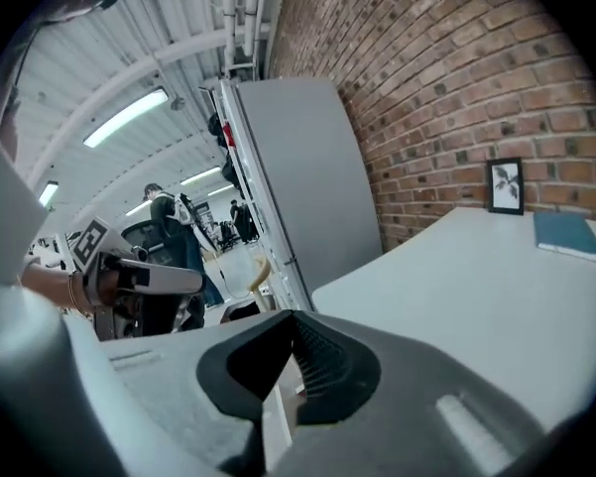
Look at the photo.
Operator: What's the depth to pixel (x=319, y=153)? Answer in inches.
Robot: 23.7 inches.
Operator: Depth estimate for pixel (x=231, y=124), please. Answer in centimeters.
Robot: 56.8 centimeters.
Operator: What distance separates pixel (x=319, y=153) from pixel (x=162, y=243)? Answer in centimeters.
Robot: 93.2 centimeters.
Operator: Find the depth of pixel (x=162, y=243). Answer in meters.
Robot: 0.652 meters.
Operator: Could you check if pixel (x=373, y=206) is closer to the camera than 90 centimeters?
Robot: Yes.
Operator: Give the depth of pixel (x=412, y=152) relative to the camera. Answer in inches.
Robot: 18.6 inches.
